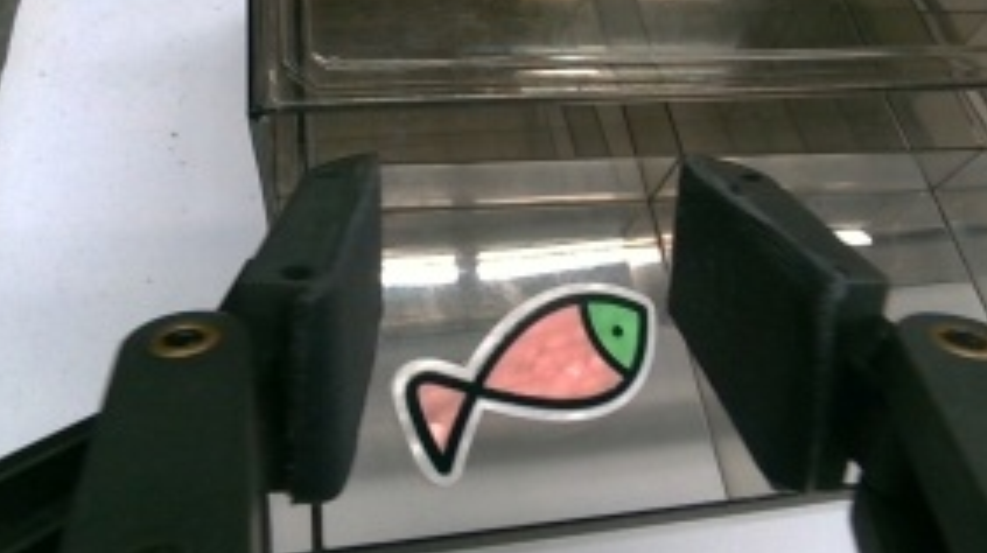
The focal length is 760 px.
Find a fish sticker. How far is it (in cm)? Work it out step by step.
Location: (561, 358)
Endpoints: (506, 321), (549, 417)
Apparent size = sqrt((549 - 506)**2 + (417 - 321)**2) = 105 px
Actual size ~ 1.8 cm
Distance = focal length * actual size / apparent size = 760 * 1.8 / 105 = 13.0 cm
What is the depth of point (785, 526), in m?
0.203
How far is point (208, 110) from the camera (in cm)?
24.7
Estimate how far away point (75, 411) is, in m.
0.190
